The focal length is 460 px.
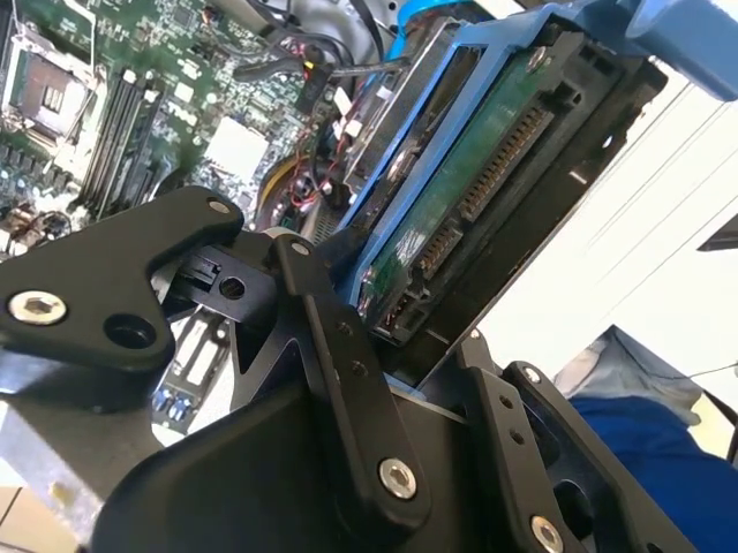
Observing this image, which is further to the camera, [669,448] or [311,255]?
[669,448]

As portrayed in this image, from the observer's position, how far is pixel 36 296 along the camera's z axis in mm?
65

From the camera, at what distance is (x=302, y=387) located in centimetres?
8.3

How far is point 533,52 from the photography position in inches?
3.89

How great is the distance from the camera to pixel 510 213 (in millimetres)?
102

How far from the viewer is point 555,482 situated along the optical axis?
0.102 meters

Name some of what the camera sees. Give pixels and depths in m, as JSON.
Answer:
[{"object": "black linkage bars", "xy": [333, 345], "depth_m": 0.085}, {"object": "disk", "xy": [484, 196], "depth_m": 0.102}]

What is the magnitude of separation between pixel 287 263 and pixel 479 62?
0.239 feet

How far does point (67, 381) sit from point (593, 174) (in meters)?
0.102

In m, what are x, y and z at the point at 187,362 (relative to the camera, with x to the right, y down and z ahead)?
(-0.182, 0.089, 0.461)

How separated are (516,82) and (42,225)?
0.523 metres

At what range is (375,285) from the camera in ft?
0.411

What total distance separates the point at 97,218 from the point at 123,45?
0.171m

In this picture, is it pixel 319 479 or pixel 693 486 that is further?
pixel 693 486

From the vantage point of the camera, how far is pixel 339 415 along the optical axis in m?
0.071

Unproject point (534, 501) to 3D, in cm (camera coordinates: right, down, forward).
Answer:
(2.8, 3.8, 7.6)

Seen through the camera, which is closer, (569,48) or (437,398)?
(569,48)

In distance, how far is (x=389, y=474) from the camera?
6.6cm
